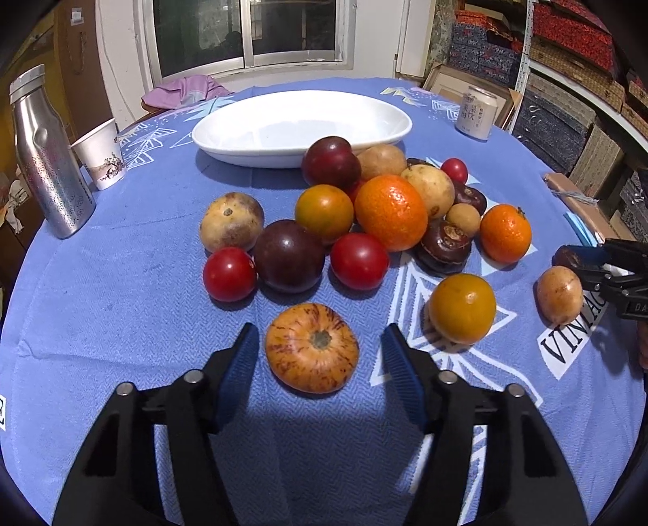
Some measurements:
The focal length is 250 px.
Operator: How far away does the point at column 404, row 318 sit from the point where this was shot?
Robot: The depth is 132 millimeters.
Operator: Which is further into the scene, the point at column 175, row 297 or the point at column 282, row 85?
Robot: I'd go with the point at column 282, row 85.
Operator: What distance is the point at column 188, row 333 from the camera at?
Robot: Maybe 122 millimeters.
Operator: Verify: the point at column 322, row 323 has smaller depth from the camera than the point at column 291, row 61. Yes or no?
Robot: yes
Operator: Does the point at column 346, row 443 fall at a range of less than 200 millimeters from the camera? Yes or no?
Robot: yes
